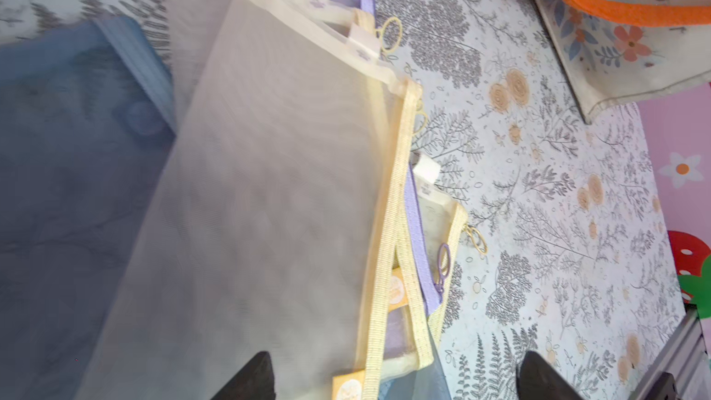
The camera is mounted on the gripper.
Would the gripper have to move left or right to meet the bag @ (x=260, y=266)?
Left for the bag @ (x=260, y=266).

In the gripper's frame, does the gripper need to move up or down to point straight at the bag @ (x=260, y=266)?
Shift down.

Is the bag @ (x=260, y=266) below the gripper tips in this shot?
No.

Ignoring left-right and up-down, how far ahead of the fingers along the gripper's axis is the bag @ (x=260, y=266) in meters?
0.067 m forward.

